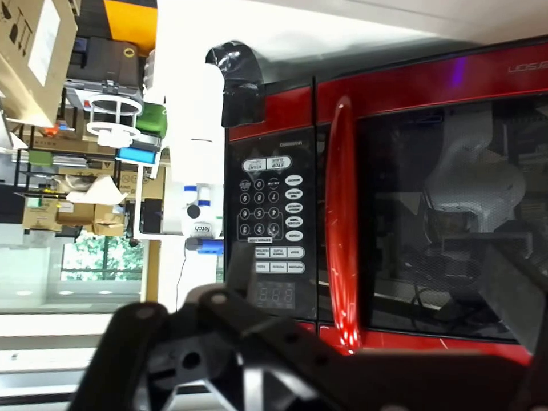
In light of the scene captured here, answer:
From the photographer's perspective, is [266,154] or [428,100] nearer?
[428,100]

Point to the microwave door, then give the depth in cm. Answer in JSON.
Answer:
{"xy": [476, 199], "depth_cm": 32.5}

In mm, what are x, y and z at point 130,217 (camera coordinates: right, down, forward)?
(-1416, 122, 4226)

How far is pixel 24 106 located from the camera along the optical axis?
1240 millimetres

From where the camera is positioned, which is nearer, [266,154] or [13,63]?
[266,154]

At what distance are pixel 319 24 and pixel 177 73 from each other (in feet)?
0.613

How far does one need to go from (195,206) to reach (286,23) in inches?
134.48

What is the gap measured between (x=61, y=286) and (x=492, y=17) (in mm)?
5463

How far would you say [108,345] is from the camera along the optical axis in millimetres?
96

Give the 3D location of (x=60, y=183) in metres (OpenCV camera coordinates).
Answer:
(-1.819, -0.188, 3.675)

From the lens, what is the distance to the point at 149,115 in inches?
134.24

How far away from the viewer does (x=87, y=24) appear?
8.847ft

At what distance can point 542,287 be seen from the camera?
0.123m

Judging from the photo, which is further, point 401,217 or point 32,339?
point 32,339

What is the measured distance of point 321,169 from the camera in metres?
0.381

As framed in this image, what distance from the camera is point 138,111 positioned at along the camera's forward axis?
117.43 inches

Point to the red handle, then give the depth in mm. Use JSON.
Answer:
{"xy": [342, 228], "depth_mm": 335}

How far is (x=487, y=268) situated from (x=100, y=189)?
3752 millimetres

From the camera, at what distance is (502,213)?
31.6cm
